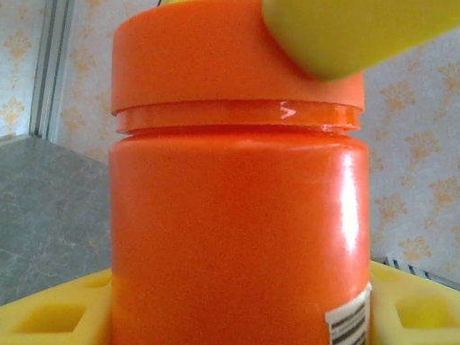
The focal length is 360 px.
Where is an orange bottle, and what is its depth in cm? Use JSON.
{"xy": [234, 228], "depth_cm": 5.3}
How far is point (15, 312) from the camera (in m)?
0.06
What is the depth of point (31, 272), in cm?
38.0
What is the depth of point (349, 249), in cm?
6.0
